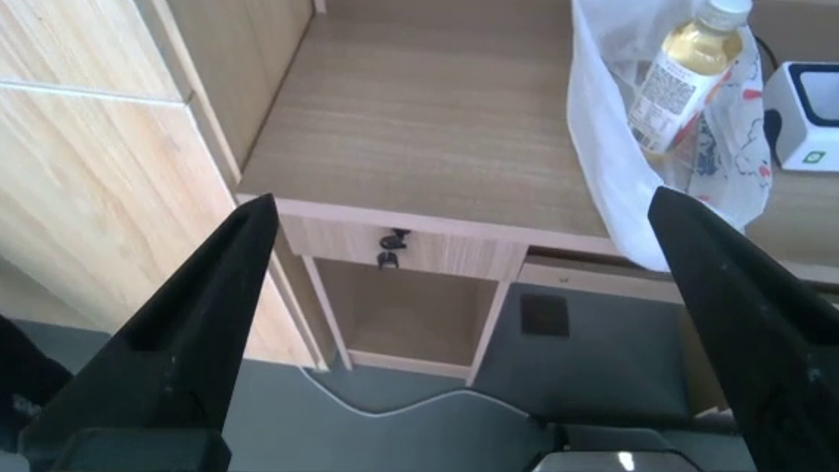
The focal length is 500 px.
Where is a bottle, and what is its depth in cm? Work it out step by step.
Location: (702, 44)
Edge pixels: (660, 52), (716, 88)
Apparent size = √((716 - 660)² + (88 - 52)²) = 67 px
True size ≈ 6.0 cm
Depth = focal length × true size / apparent size = 500 × 6.0 / 67 = 44.8 cm
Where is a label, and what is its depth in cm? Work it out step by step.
Location: (676, 87)
Edge pixels: (640, 90), (693, 116)
Apparent size = √((693 - 640)² + (116 - 90)²) = 59 px
True size ≈ 5.6 cm
Depth = focal length × true size / apparent size = 500 × 5.6 / 59 = 47.5 cm
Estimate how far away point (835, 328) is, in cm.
8.4
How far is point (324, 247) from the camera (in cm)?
59.2
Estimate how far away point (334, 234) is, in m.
0.556
